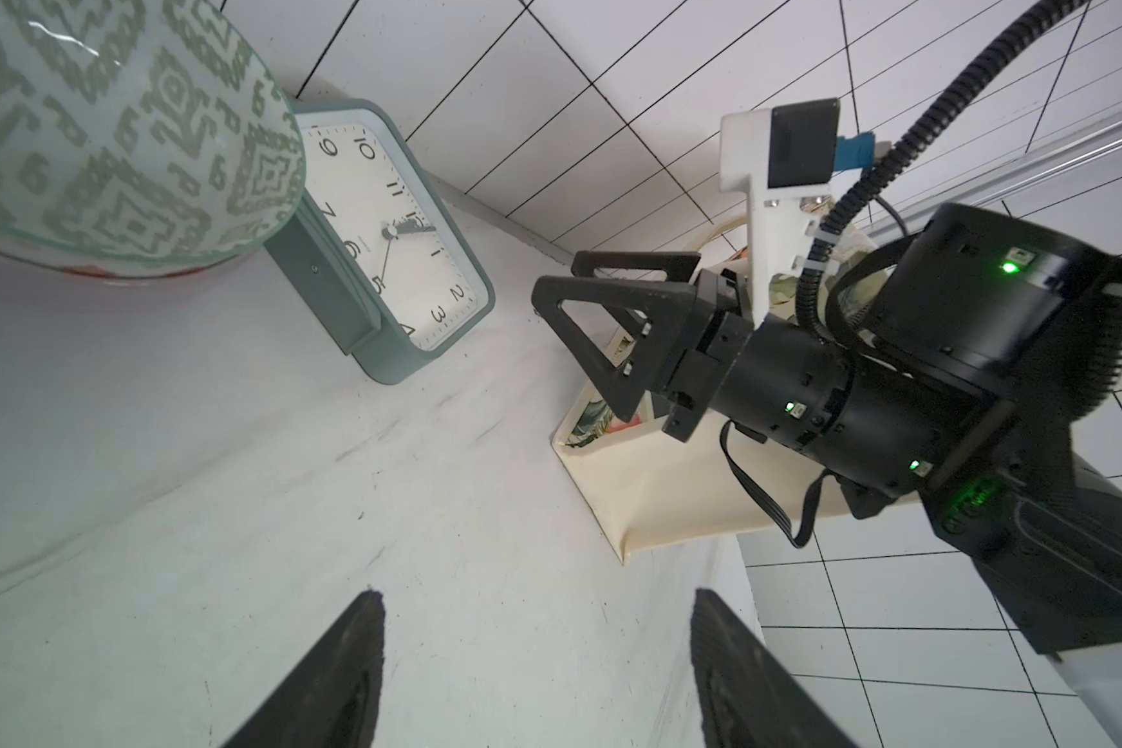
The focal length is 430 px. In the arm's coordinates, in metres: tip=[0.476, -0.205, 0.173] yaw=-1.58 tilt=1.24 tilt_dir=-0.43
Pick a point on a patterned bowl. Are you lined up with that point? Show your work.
Patterned bowl: pixel (96, 138)
Spot straight below the gripper: (247, 634)
Error right in the image ≈ -0.115 m
Error up in the image ≈ 0.142 m
Image right, in the arm's axes = (cos(yaw), sin(yaw)) = (cos(-1.58), sin(-1.58)) = (-0.009, -1.000)
Image up, in the arm's axes = (-sin(yaw), cos(yaw)) = (1.000, -0.009)
Move = error right × image right + error up × image up = -0.115 × (-0.009, -1.000) + 0.142 × (1.000, -0.009) = (0.143, 0.114) m
New position = tip + move = (0.476, -0.205) + (0.143, 0.114) = (0.619, -0.091) m
Distance to move = √(0.143² + 0.114²) = 0.183 m
Lined up (within 0.02 m)? 0.183 ≥ 0.02, so no
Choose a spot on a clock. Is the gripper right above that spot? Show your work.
Clock: pixel (371, 253)
Spot straight below the gripper: (247, 634)
Error right in the image ≈ -0.007 m (as if seen from straight overhead; perspective puts the point's pixel right of the landing spot)
Error up in the image ≈ 0.173 m
Image right, in the arm's axes = (cos(yaw), sin(yaw)) = (cos(-1.58), sin(-1.58)) = (-0.009, -1.000)
Image up, in the arm's axes = (-sin(yaw), cos(yaw)) = (1.000, -0.009)
Move = error right × image right + error up × image up = -0.007 × (-0.009, -1.000) + 0.173 × (1.000, -0.009) = (0.173, 0.005) m
New position = tip + move = (0.476, -0.205) + (0.173, 0.005) = (0.649, -0.200) m
Distance to move = √(0.173² + 0.005²) = 0.173 m
Lined up (within 0.02 m)? 0.173 ≥ 0.02, so no
